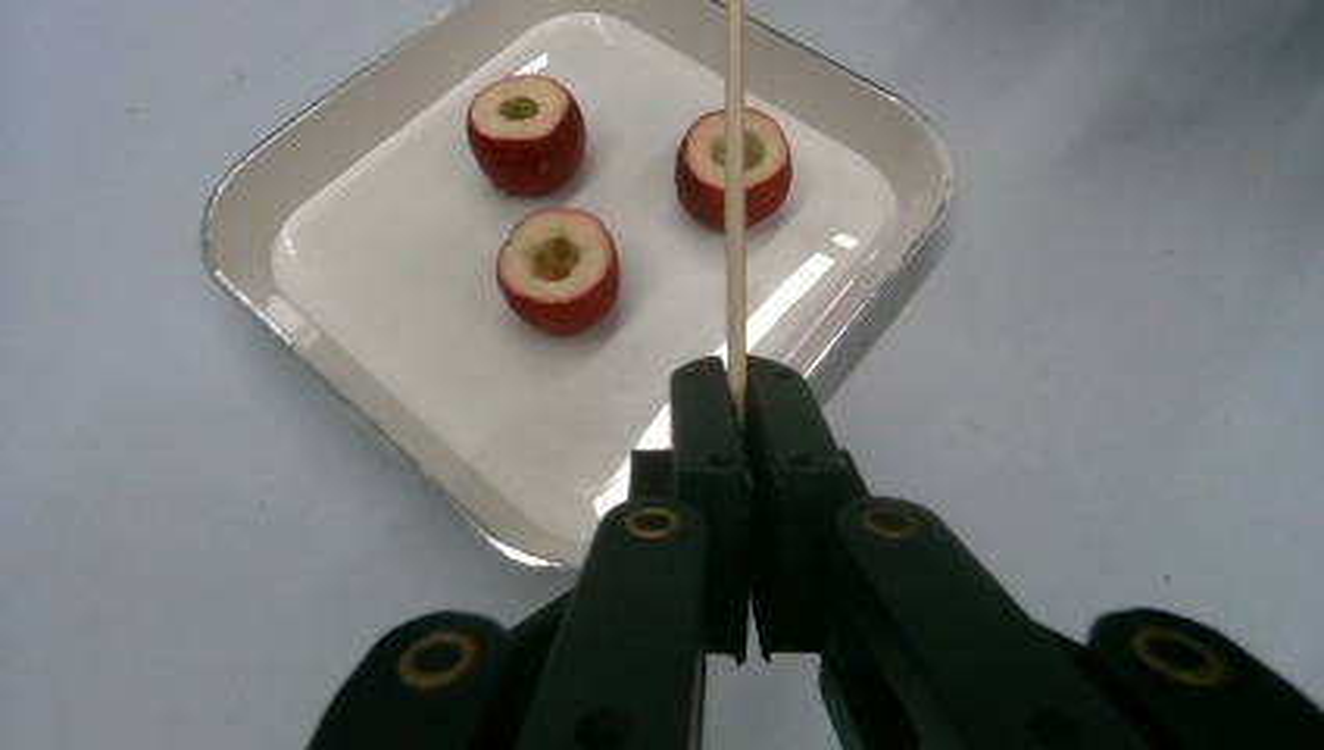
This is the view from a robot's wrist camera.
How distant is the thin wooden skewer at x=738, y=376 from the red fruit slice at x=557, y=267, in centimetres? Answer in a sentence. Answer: The straight-line distance between the red fruit slice at x=557, y=267 and the thin wooden skewer at x=738, y=376 is 8.2 cm.
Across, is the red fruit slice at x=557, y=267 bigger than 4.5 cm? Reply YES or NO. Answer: NO
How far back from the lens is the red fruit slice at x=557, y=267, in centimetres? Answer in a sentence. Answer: From where the picture was taken, the red fruit slice at x=557, y=267 is about 16.5 cm away.
